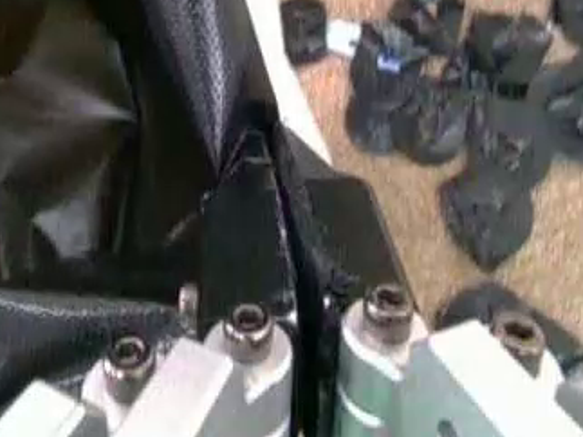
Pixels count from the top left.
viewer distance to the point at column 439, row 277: 47 centimetres
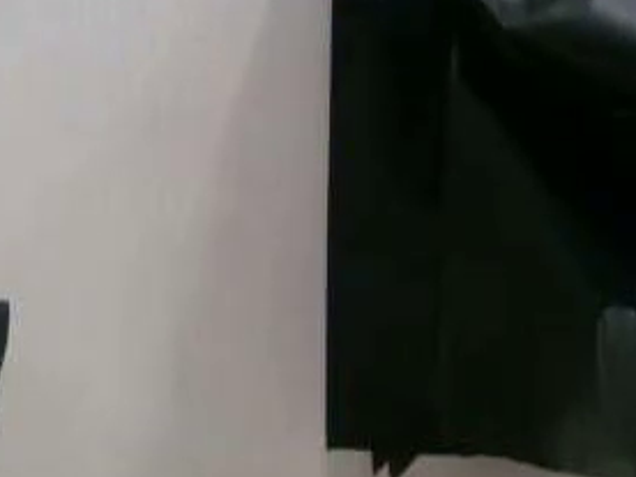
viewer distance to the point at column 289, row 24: 47 centimetres
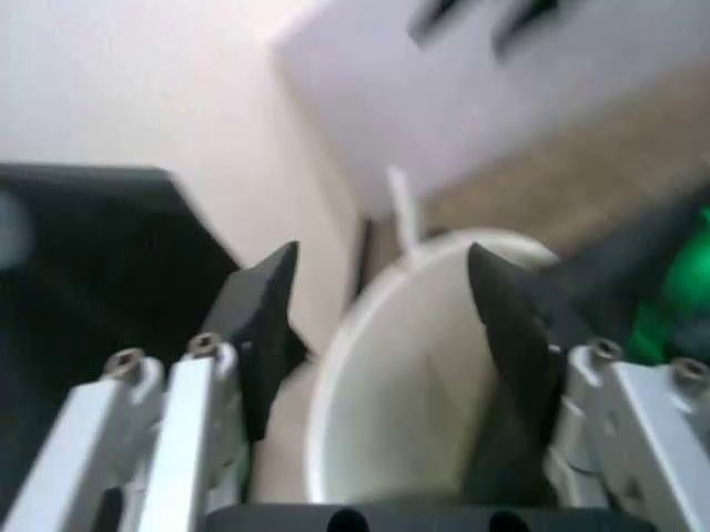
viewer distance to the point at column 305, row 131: 77 centimetres
